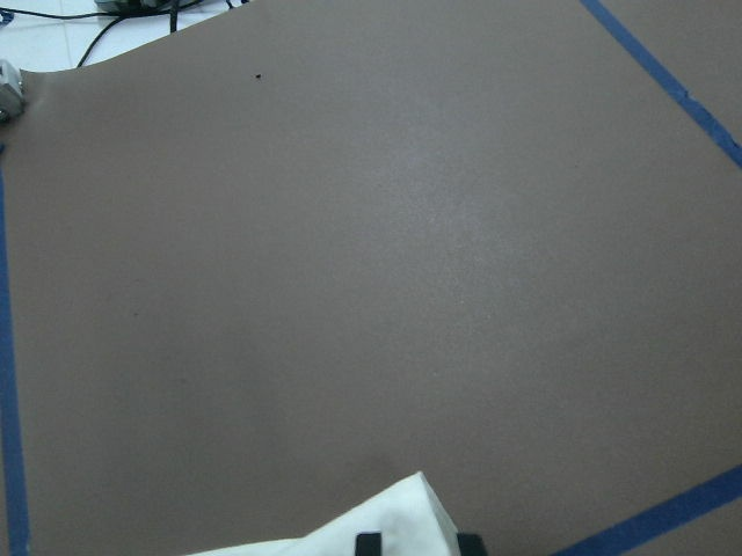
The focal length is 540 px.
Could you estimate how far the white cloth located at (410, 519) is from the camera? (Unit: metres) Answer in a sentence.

The distance from the camera to the white cloth located at (410, 519) is 0.190 metres.

